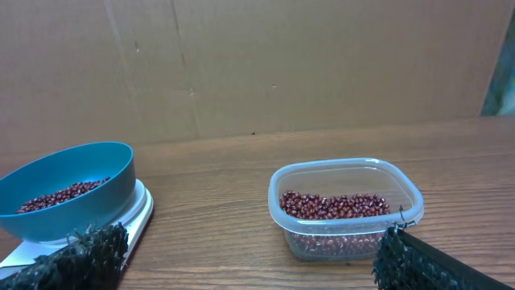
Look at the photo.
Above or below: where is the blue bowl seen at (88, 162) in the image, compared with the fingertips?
above

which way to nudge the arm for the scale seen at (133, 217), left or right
left

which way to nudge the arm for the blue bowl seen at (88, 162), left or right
left

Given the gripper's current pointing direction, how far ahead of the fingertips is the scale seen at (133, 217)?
approx. 21.1cm

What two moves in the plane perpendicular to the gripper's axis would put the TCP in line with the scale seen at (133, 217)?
17.0cm to the left / 17.1cm down

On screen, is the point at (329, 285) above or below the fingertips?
below

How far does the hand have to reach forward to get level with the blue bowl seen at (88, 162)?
approx. 28.8cm

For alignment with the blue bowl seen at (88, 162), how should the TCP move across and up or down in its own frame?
26.5cm to the left / 12.6cm down

